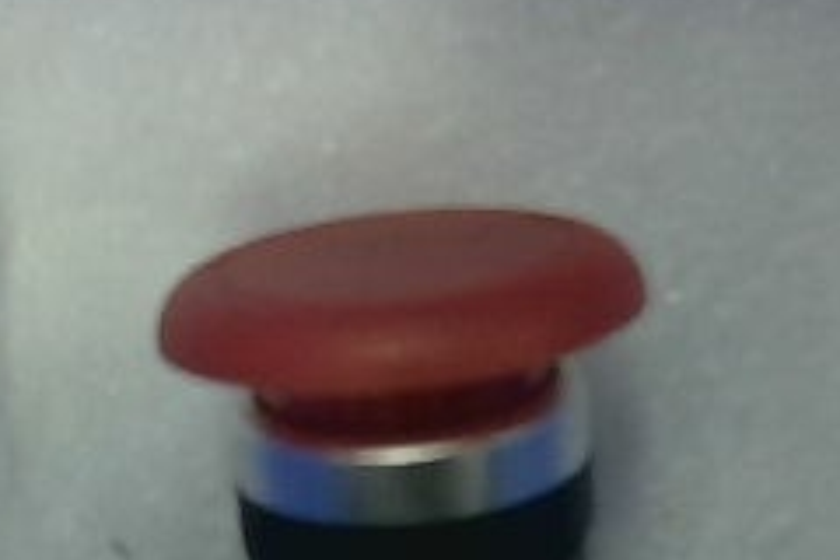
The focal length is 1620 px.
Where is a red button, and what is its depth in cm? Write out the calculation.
Pixel: (390, 309)
Edge pixels: (166, 354), (643, 277)
Size in the image = sqrt((643 - 166)^2 + (354 - 277)^2) = 483 px
Physical size ≈ 3.7 cm
Depth = focal length * physical size / size in the image = 1620 * 3.7 / 483 = 12.4 cm
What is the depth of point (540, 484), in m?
0.12
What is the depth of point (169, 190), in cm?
14.7
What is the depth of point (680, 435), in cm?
15.3
